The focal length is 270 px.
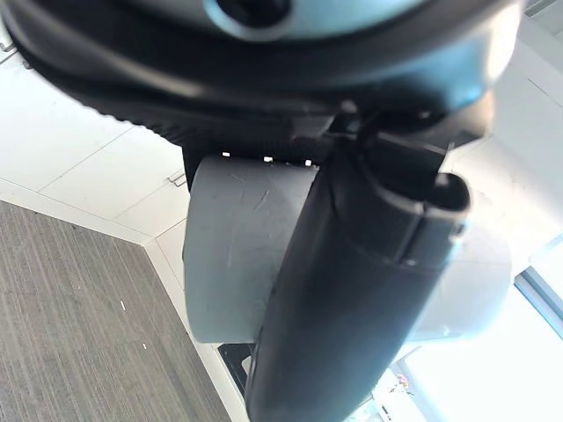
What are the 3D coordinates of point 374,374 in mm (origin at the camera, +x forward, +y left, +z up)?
(68, -20, -39)

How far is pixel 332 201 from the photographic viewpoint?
0.176 ft

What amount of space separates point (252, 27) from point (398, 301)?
57 millimetres

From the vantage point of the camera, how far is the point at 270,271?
78 millimetres

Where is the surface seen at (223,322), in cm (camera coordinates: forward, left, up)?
(8.1, 2.1, -3.0)

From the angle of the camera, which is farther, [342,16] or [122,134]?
[122,134]

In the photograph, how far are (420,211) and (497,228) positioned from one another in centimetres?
7.4

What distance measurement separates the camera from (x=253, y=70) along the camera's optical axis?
43mm

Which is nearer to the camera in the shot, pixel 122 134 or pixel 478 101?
pixel 478 101

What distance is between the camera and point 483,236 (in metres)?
0.10

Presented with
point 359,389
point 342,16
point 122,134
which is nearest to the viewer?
point 342,16

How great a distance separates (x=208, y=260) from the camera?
3.06 inches

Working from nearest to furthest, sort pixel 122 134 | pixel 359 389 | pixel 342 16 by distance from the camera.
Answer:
pixel 342 16
pixel 359 389
pixel 122 134

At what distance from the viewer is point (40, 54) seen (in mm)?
44

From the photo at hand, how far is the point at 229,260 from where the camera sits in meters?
0.08

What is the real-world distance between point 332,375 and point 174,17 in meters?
0.08

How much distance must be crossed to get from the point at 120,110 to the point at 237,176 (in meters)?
0.04

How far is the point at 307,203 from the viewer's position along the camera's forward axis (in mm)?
62

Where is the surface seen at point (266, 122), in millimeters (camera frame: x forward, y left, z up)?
(49, 5, 18)

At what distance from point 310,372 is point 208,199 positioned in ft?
0.18

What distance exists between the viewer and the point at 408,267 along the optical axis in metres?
0.05

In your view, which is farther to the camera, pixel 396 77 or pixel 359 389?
pixel 359 389

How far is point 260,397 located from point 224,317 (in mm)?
26
